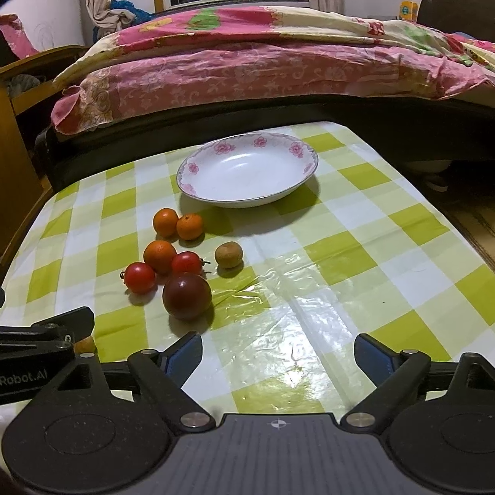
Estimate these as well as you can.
Ignore everything else; how wide is the small brown round fruit? I need it in meters.
=> around 0.027m
Which of the bed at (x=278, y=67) or the big dark red-purple tomato is the shorter distance from the camera?
=> the big dark red-purple tomato
Please identify which of the white plate and the small brown round fruit is nearest the camera.
=> the small brown round fruit
